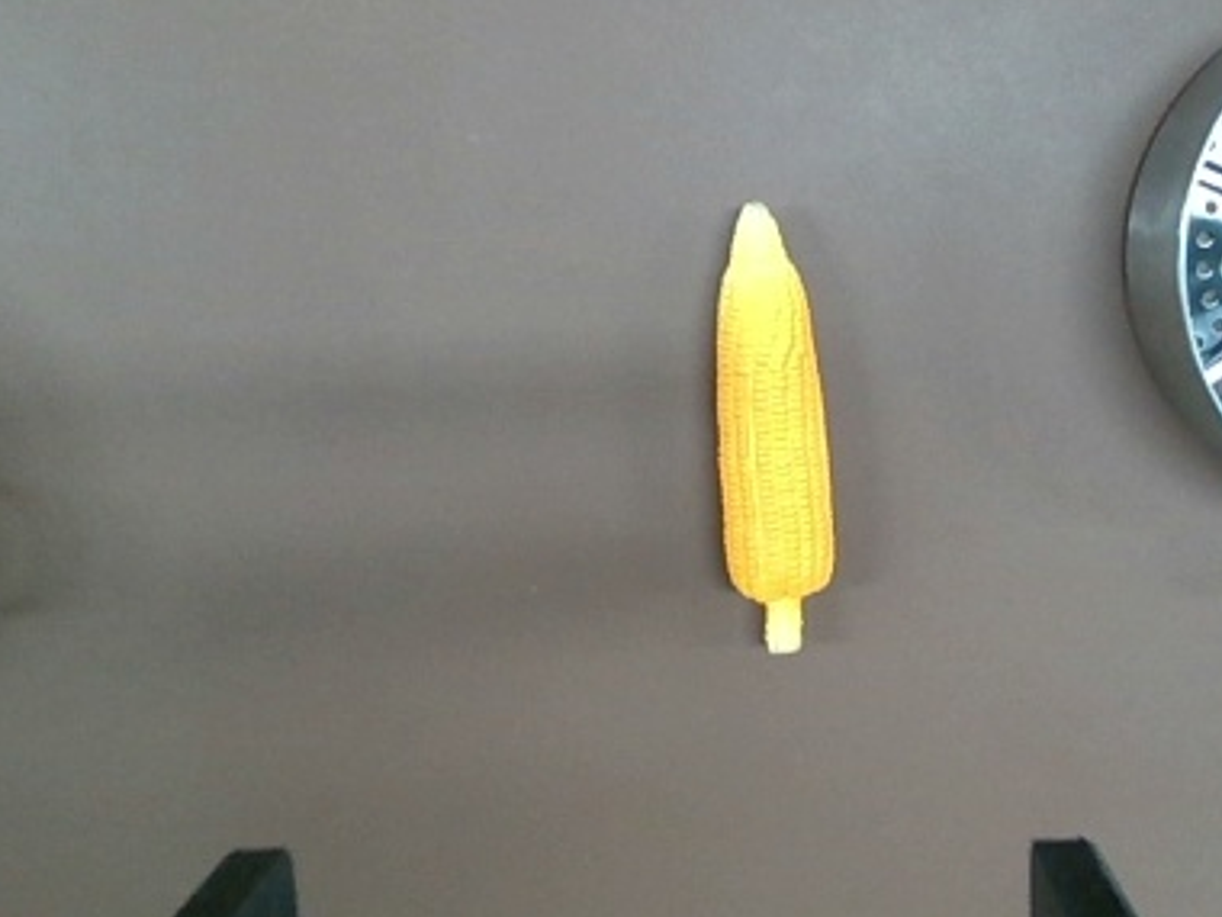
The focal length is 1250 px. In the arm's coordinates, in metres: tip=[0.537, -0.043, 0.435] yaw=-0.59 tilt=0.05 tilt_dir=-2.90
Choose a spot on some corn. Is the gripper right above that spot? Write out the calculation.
Corn: pixel (766, 374)
Where the gripper would land: (746, 412)
Offset right in the image ≈ 0.009 m
Offset up in the image ≈ 0.017 m
Image right, in the arm's axes = (cos(yaw), sin(yaw)) = (cos(-0.59), sin(-0.59)) = (0.831, -0.556)
Image up, in the arm's axes = (-sin(yaw), cos(yaw)) = (0.556, 0.831)
Move = offset right × image right + offset up × image up = 0.009 × (0.831, -0.556) + 0.017 × (0.556, 0.831) = (0.017, 0.009) m
Target = tip + move = (0.537, -0.043) + (0.017, 0.009) = (0.554, -0.034) m
Length of the move = √(0.017² + 0.009²) = 0.019 m
Lined up (within 0.02 m)? 0.019 < 0.02, so yes
